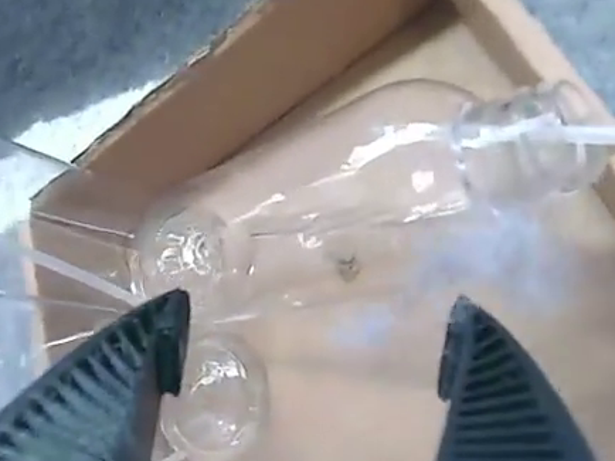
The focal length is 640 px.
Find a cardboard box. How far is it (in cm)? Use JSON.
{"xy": [397, 2], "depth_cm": 17.7}
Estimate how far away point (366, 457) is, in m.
0.16
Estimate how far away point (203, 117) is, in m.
0.20
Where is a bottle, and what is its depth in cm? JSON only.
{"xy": [316, 216], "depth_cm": 18.6}
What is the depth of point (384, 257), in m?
0.17
